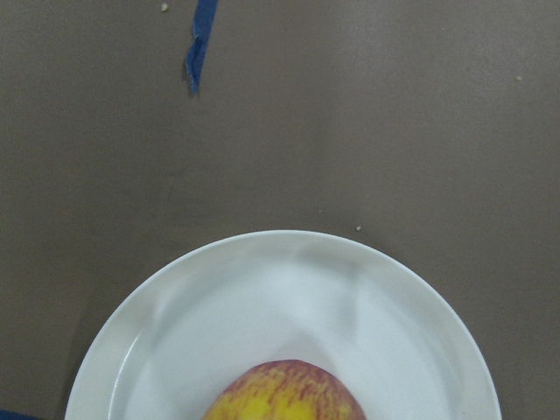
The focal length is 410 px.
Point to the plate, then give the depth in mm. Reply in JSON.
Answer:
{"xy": [262, 289], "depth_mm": 186}

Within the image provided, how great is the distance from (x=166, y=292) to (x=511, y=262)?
164 millimetres

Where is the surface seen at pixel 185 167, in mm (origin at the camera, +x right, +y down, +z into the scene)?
(-45, -22, 196)

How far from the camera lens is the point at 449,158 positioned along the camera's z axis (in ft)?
0.658

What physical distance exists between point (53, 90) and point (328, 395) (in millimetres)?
187

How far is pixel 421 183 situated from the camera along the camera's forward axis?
199 mm

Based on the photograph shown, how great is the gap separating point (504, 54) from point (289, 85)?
0.364 feet

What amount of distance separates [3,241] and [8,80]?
0.078m

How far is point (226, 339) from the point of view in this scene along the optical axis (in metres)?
0.186

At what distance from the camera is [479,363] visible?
0.176 metres

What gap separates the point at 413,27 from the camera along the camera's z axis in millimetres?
205

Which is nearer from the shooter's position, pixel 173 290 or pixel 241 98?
pixel 173 290

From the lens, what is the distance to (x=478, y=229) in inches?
7.82

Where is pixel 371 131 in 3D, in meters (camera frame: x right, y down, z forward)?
(0.045, -0.040, 0.200)

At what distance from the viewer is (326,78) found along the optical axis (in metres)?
0.201

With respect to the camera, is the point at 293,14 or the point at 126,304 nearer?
the point at 126,304

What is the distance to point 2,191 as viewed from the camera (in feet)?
0.631
